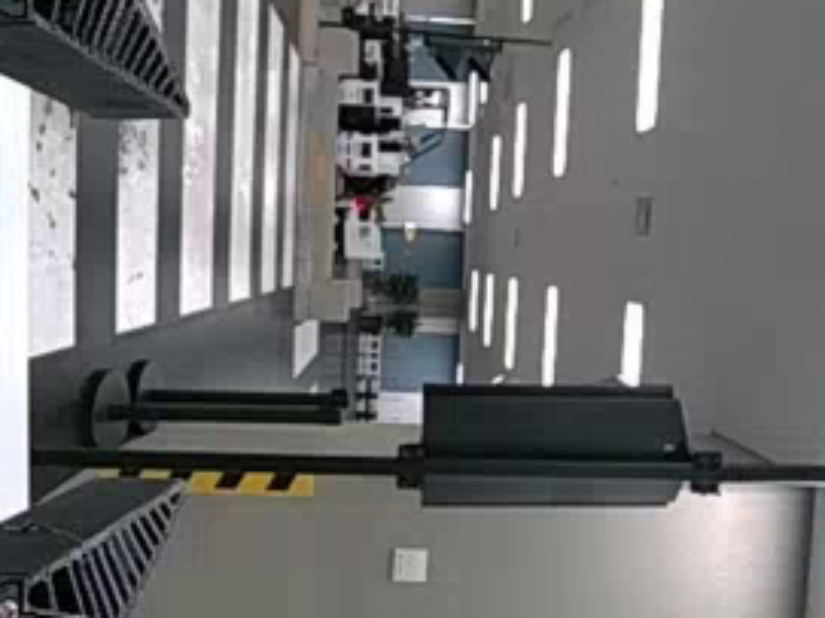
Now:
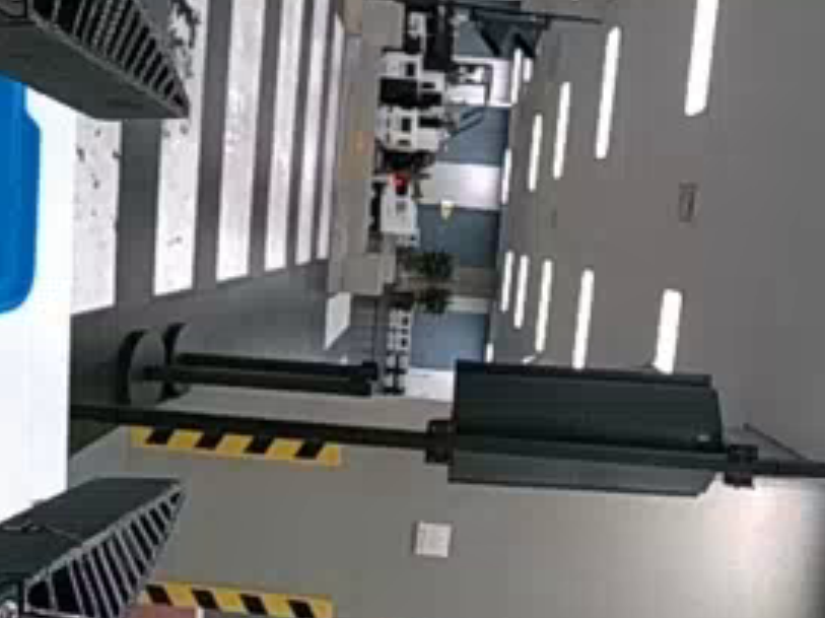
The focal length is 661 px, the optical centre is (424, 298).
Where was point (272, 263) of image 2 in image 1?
[237, 294]
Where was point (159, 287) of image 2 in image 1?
[121, 325]
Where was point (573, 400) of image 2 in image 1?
[540, 417]
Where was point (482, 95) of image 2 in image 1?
[440, 119]
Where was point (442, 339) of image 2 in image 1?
[412, 361]
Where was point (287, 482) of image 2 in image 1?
[260, 517]
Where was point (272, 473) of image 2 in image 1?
[244, 508]
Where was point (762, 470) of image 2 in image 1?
[727, 476]
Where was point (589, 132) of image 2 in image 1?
[546, 151]
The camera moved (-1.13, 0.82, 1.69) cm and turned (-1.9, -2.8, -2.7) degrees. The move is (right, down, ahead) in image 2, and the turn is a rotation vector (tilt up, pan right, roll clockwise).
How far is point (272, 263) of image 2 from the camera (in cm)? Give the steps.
Same point in image 1: (237, 294)
Lens distortion: small
With the camera's turn undone = (237, 294) rotated by (1.9, 2.8, 2.7) degrees = (272, 264)
Shift in y = 264 - 263 = 1 px, too small to triangulate
Depth by eye ≈ 440.6 cm
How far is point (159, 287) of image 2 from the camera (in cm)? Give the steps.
Same point in image 1: (121, 325)
Lens distortion: small
With the camera's turn undone = (121, 325) rotated by (1.9, 2.8, 2.7) degrees = (159, 289)
Shift in y = 289 - 287 = 2 px, too small to triangulate
Depth by eye ≈ 262.5 cm
